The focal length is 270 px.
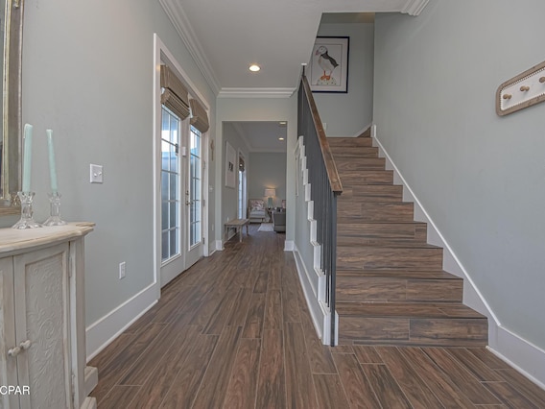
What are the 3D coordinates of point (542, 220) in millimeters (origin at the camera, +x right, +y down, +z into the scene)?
(1461, 86, 1483)

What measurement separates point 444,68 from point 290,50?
192cm

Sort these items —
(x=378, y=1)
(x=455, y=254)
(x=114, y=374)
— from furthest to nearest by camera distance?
(x=378, y=1), (x=455, y=254), (x=114, y=374)

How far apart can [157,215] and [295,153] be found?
2711 mm

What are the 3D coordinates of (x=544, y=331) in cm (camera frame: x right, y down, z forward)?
(144, 67, 145)

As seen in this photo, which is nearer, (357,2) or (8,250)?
(8,250)

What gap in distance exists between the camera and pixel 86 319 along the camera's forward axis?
156 cm

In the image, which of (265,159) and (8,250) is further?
(265,159)

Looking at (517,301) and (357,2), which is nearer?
(517,301)

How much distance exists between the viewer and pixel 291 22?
297 centimetres

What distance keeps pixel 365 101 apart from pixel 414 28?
6.37 ft

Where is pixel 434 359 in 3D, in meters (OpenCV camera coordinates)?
(0.98, 0.94, 1.65)

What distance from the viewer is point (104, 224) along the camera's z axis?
1745mm

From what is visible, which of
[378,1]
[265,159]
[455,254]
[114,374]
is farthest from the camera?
[265,159]

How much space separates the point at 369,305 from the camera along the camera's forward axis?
1.99m

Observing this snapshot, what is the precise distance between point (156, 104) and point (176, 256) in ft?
5.59

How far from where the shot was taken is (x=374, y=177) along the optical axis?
3299mm

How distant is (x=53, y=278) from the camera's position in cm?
96

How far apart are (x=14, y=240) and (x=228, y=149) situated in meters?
5.52

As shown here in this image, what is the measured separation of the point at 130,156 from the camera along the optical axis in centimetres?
205

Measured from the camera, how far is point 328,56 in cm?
486

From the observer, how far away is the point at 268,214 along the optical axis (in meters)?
11.1

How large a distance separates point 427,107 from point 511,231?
4.79 ft
